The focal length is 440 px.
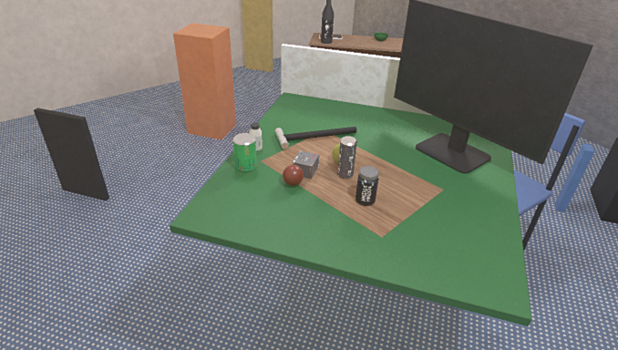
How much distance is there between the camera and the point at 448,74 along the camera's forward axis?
1478 mm

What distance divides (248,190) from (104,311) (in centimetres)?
124.0

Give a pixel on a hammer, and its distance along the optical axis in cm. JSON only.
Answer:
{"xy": [311, 134], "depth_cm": 162.2}

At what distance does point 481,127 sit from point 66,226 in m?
2.343

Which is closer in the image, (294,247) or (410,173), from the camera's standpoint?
(294,247)

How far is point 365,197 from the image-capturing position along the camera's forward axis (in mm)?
1295

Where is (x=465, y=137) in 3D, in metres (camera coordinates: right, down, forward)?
(0.536, -0.130, 1.528)

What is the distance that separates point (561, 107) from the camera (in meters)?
1.243

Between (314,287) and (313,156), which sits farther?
(314,287)

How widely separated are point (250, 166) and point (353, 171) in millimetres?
338

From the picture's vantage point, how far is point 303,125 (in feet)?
5.647

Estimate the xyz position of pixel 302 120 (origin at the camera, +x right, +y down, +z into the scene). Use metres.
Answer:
(-0.028, -0.217, 1.752)

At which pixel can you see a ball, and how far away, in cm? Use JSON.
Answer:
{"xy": [293, 175], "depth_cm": 134.8}

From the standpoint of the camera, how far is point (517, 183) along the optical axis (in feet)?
7.488

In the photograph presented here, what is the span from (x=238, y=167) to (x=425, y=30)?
0.775m

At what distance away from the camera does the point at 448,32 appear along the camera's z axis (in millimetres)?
1427

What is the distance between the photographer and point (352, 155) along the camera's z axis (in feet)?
4.526

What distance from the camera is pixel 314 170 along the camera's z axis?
144.3cm

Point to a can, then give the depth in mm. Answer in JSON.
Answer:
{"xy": [244, 151], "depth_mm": 1398}

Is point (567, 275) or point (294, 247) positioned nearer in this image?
point (294, 247)
